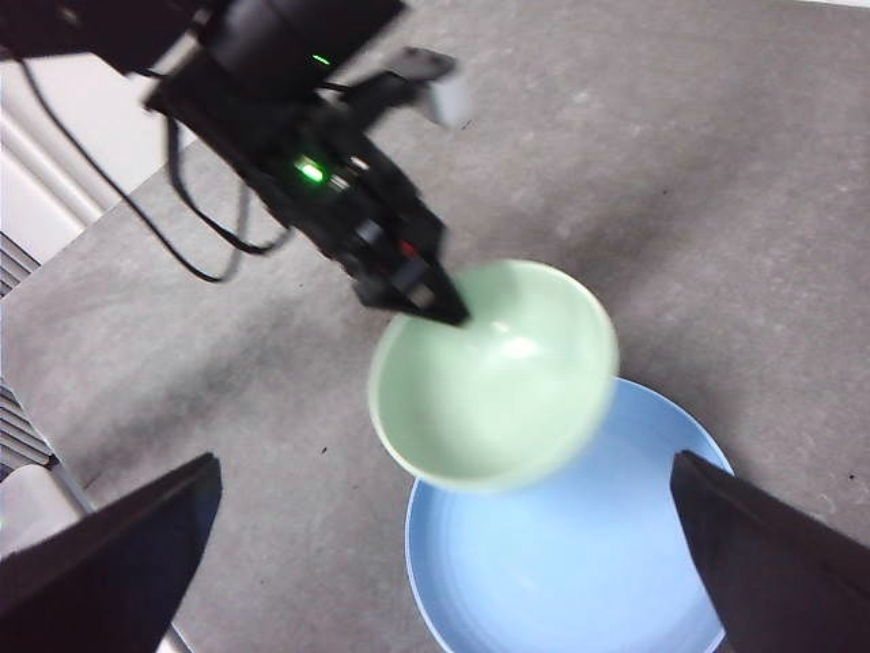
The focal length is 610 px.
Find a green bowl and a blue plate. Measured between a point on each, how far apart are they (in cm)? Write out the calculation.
Green bowl: at (484, 404), depth: about 35.8 cm
Blue plate: at (572, 563), depth: about 36.7 cm
Difference in the image plane: about 11.0 cm
Depth difference = 36.7 - 35.8 = 0.9 cm
Straight-line distance = sqrt(difference in the image plane^2 + depth difference^2) = sqrt(11.0^2 + 0.9^2) = 11.0 cm
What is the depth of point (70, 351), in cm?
61.6
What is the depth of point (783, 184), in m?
0.490
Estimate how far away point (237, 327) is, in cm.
57.2
